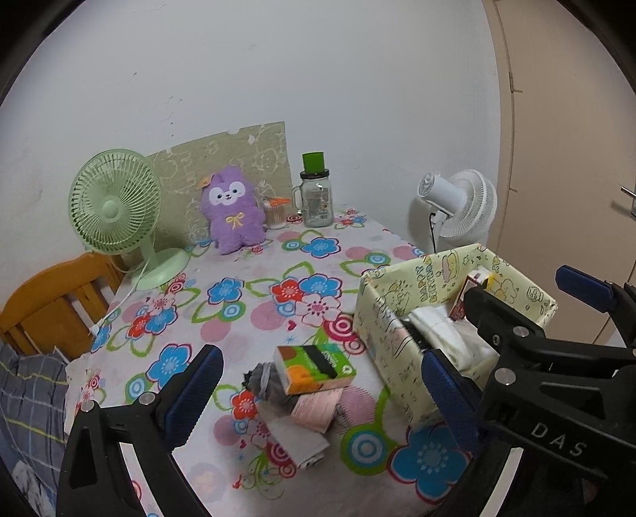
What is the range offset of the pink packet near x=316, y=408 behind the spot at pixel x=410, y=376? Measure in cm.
4.5 cm
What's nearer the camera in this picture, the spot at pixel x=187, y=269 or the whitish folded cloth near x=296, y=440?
the whitish folded cloth near x=296, y=440
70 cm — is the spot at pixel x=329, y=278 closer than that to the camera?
yes
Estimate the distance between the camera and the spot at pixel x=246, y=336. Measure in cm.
33.2 cm
